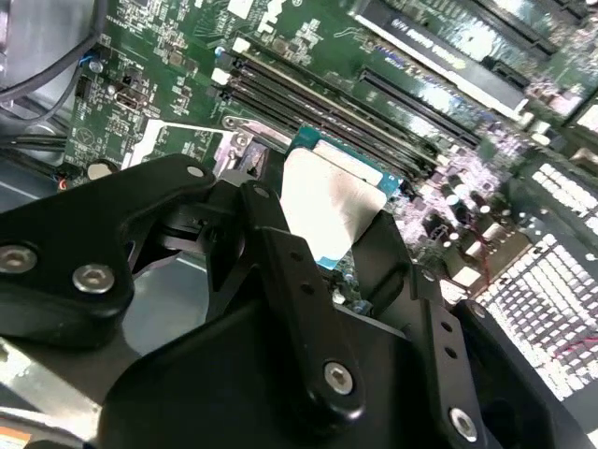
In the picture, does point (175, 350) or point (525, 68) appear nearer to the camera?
point (175, 350)

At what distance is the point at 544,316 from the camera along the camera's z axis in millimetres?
214

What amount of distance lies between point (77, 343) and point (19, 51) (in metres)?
0.27

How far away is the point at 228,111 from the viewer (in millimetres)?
241

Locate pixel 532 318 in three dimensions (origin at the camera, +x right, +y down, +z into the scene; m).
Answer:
(0.141, 0.058, 0.220)

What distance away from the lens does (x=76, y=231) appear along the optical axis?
0.234 feet

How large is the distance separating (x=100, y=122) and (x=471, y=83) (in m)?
0.23

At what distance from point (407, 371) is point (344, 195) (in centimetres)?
7.9

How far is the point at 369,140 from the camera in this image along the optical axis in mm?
247

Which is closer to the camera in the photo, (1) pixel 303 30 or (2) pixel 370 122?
(1) pixel 303 30

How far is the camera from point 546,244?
0.23 metres

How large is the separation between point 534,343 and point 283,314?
202mm

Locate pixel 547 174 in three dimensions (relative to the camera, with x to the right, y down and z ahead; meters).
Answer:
(0.158, -0.030, 0.232)

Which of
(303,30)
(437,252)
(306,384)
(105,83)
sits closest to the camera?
(306,384)

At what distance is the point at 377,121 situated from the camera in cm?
23.9

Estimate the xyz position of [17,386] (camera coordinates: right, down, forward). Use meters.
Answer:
(-0.047, 0.028, 0.061)

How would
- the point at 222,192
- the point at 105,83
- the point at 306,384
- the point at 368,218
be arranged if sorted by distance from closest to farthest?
the point at 306,384 → the point at 222,192 → the point at 368,218 → the point at 105,83

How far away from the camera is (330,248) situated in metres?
0.16

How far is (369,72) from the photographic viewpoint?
0.22m

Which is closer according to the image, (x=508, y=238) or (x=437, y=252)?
(x=508, y=238)

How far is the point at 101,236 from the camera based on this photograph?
0.240 feet

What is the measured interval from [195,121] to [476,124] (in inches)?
7.24

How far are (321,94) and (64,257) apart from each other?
195 mm
